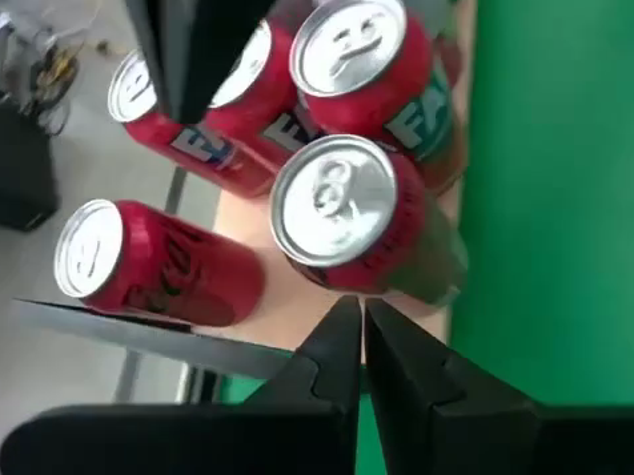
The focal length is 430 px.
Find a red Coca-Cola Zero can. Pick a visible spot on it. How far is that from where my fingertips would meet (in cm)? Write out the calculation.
Where the fingertips would meet: pixel (361, 314), depth ≈ 11.0 cm
Red Coca-Cola Zero can: pixel (366, 237), depth ≈ 15.7 cm
Forward = object depth − fingertip depth = 15.7 − 11.0 = 4.7 cm
Right of the fingertips ≈ 0.6 cm
Down from the fingertips ≈ -2.0 cm
Total distance = √(forward² + right² + down²) = √(4.7² + 0.6² + (-2.0)²) = 5.1 cm
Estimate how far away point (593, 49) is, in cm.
29.8
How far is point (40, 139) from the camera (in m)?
2.247
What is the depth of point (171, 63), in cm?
12.5
